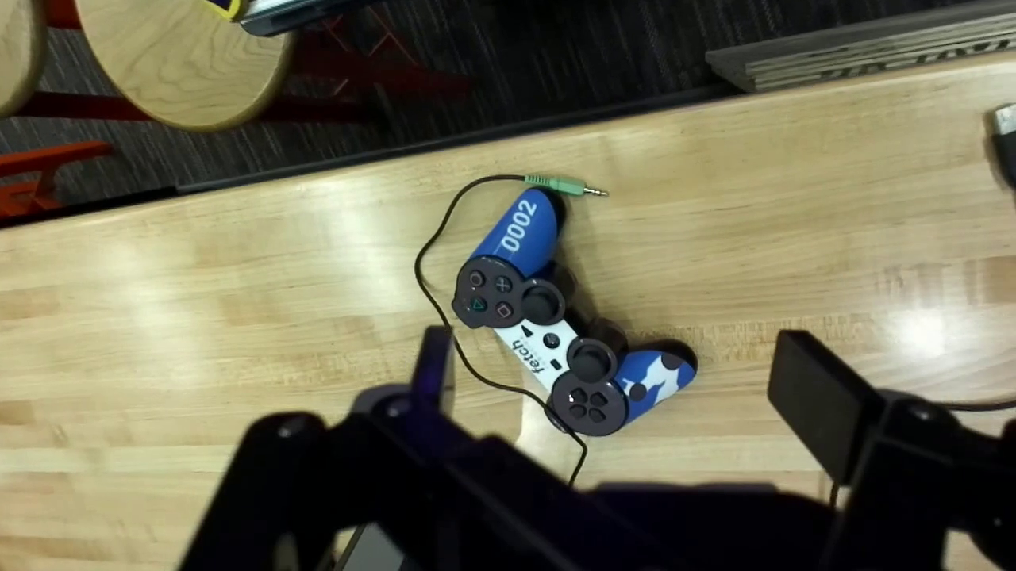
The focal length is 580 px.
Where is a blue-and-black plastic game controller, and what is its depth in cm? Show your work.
Position in the image: (605, 379)
Endpoints: (489, 233), (643, 413)
Span in the image = sqrt((643 - 489)^2 + (413 - 233)^2) = 237 px
Actual span ≈ 13.9 cm
Depth = focal length * actual span / span in the image = 580 * 13.9 / 237 = 34.0 cm
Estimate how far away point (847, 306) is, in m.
0.338
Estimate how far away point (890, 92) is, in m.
0.302
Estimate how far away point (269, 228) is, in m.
0.426
